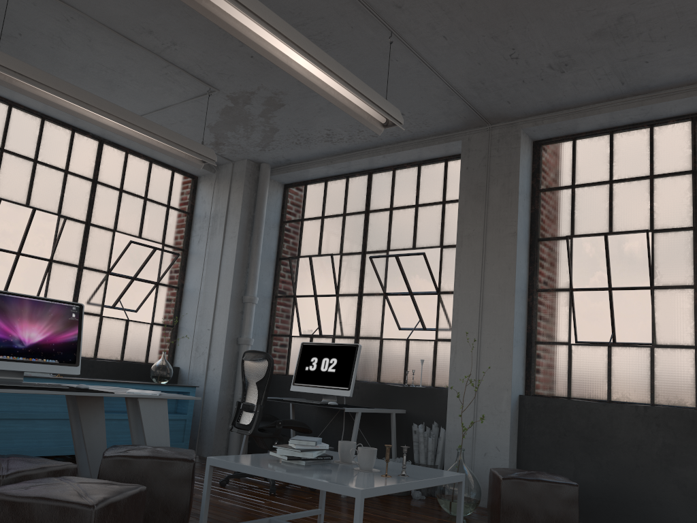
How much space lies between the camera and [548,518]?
11.8ft

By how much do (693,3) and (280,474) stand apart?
3.56m

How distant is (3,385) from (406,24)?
11.0ft

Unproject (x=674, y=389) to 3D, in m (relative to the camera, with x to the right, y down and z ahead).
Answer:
(2.40, 0.82, 4.45)

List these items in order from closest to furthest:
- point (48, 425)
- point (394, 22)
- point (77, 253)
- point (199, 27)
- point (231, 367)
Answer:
1. point (394, 22)
2. point (199, 27)
3. point (48, 425)
4. point (77, 253)
5. point (231, 367)

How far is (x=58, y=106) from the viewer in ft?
13.6

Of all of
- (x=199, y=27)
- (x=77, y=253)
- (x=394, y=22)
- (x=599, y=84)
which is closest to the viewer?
(x=394, y=22)

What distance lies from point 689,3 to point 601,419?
9.41 feet

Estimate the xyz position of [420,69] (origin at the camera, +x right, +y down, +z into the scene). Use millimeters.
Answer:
(545, -1583, 4583)

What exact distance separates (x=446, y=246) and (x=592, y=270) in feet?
4.59

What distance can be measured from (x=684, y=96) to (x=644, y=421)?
7.94 feet

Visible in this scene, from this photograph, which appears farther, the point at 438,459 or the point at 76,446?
the point at 438,459

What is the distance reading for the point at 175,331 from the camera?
22.7 ft

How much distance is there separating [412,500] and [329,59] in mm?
3401

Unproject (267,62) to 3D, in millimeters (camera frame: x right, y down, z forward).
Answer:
(-623, -1669, 4663)

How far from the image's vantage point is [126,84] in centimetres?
523

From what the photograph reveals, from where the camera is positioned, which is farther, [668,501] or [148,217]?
[148,217]

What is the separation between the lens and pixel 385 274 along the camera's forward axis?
19.6 ft

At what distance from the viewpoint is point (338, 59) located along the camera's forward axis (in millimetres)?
4539

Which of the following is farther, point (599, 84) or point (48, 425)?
point (48, 425)

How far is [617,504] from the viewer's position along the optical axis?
4.39 metres

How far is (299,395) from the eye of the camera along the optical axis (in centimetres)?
636

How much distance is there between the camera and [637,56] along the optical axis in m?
4.17
